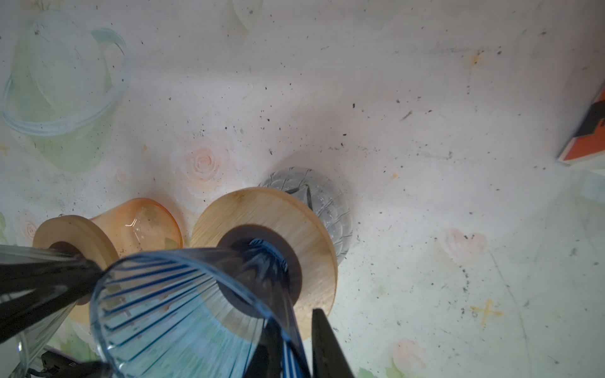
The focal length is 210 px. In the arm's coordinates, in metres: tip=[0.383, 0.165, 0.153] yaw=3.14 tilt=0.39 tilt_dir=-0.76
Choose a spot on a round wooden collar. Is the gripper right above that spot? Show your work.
Round wooden collar: pixel (267, 208)
Spot straight below the gripper: (309, 281)
Error right in the picture ≈ -0.025 m
Error up in the picture ≈ 0.040 m
Picture right, in the arm's axes = (cos(yaw), sin(yaw)) = (cos(3.14), sin(3.14)) = (-1.000, 0.002)
Picture up, in the arm's axes = (-sin(yaw), cos(yaw)) = (-0.002, -1.000)
Move = error right × picture right + error up × picture up = -0.025 × (-1.000, 0.002) + 0.040 × (-0.002, -1.000) = (0.025, -0.040) m
Goal = tip + move = (0.383, 0.165) + (0.025, -0.040) = (0.408, 0.125) m
Length of the move = √(0.025² + (-0.040)²) = 0.047 m
Lined up (within 0.02 m)? 0.047 ≥ 0.02, so no
